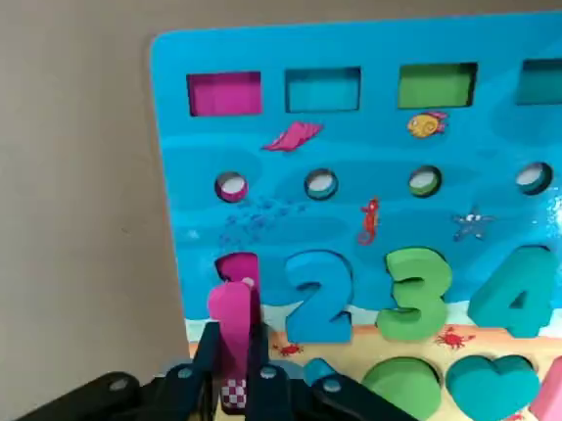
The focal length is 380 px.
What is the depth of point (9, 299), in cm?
16.7
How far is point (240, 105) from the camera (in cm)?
13.0
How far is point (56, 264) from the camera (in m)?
0.160
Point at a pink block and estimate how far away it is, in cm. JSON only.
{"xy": [551, 405], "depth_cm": 16.5}
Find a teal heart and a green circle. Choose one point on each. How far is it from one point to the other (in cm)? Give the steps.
Teal heart: at (490, 390), depth ≈ 16.0 cm
Green circle: at (405, 381), depth ≈ 16.0 cm
Gap in the image plane ≈ 3.6 cm
Depth gap = 16.0 - 16.0 = 0.0 cm
Straight-line distance = sqrt(gap in the image plane^2 + depth gap^2) = sqrt(3.6^2 + 0.0^2) = 3.6 cm
